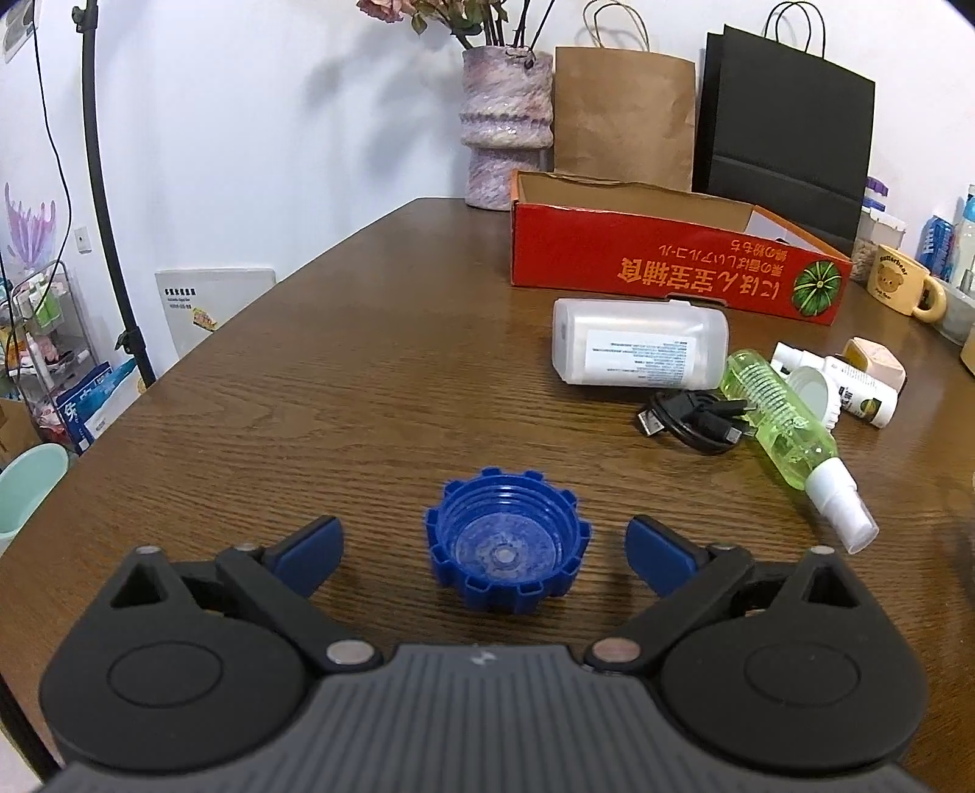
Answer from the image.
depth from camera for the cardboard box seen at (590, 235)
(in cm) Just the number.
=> 32.8
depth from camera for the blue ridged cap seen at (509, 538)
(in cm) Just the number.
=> 14.6
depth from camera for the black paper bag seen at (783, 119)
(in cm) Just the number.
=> 42.2
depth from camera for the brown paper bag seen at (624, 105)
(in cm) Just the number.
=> 51.5
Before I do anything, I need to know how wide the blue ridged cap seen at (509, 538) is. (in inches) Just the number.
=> 2.0
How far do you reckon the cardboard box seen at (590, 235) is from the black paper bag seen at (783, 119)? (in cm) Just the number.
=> 42.2
